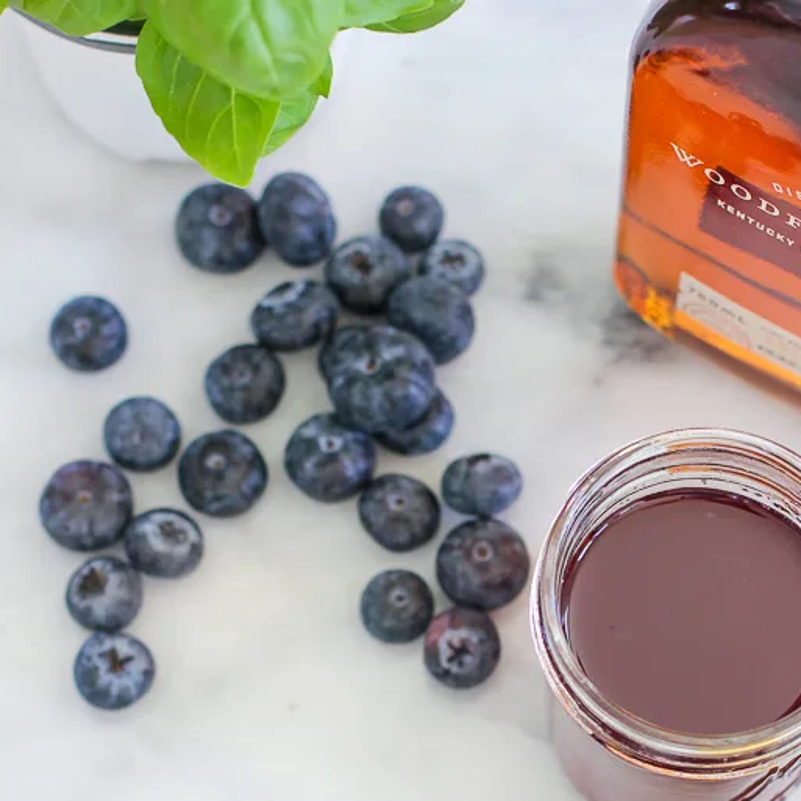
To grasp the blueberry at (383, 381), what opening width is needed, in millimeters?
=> ~24 millimeters.
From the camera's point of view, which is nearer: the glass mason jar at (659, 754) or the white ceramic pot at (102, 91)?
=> The glass mason jar.
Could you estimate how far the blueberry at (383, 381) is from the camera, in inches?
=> ~20.0 inches.
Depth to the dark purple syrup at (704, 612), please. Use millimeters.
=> ~467 millimeters.
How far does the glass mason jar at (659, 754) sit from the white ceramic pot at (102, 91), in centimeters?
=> ~20.7 centimeters.
